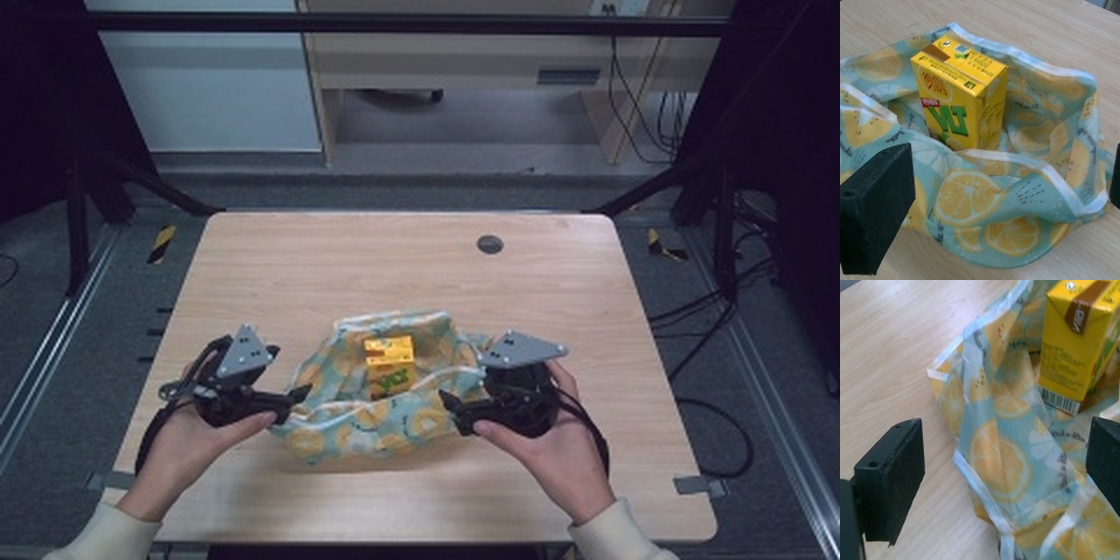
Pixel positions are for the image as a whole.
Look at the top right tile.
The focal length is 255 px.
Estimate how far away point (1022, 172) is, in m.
0.209
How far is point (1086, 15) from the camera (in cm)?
44.3
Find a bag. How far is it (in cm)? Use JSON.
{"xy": [978, 197], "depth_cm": 17.0}
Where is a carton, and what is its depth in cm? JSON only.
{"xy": [960, 88], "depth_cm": 17.4}
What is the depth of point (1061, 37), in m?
0.400
